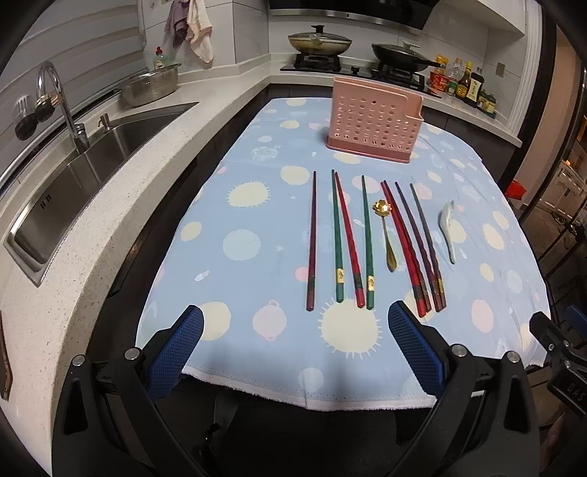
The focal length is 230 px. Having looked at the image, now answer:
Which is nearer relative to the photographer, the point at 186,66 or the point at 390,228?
the point at 390,228

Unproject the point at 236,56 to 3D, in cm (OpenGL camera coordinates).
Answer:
(-23.7, 74.5, -68.0)

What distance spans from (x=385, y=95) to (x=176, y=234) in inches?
16.22

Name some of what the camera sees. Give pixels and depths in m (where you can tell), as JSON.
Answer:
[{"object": "metal bowl", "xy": [152, 88], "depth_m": 0.554}, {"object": "steel sink", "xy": [77, 175]}, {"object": "white ceramic spoon", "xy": [445, 227], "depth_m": 0.302}, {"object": "blue dotted tablecloth", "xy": [250, 205], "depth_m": 0.322}, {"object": "pink perforated utensil holder", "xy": [374, 116], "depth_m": 0.357}, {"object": "gold flower-shaped spoon", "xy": [385, 231], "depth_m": 0.297}]

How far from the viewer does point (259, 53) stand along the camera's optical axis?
0.913 metres

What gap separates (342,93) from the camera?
338mm

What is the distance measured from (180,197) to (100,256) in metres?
0.185

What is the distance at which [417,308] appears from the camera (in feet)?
0.738

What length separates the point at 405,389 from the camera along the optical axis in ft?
0.547

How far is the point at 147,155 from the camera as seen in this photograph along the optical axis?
1.032 ft

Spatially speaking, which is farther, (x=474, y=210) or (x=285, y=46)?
(x=285, y=46)

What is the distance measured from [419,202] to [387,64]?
98.9cm

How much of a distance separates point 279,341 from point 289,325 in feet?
0.063

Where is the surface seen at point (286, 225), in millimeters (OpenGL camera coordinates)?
(-10, 17, -299)

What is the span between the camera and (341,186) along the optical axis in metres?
0.354

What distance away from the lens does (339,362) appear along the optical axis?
19.0 centimetres

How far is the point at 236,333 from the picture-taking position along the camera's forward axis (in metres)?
0.207

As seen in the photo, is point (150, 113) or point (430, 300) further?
point (150, 113)
